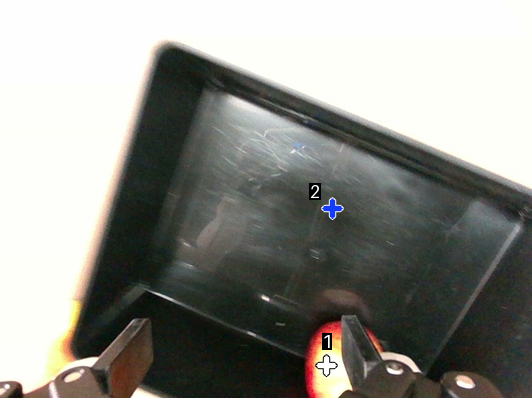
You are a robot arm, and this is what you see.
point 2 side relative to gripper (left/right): Right.
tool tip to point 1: 0.136 metres.
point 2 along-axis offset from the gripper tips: 0.137 metres.
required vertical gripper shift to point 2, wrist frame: 0.045 metres up.
